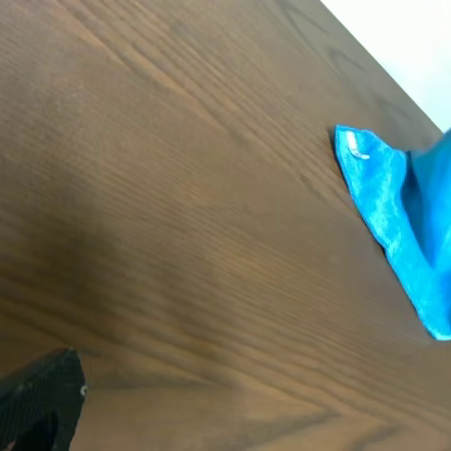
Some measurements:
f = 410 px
Approach-axis distance from fingertips to the blue cloth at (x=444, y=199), please. Round it. Tell me briefly.
33 centimetres more.
In which lateral direction, left or right, does the blue cloth sit relative to the gripper? Tell me briefly.
It's right for the blue cloth.
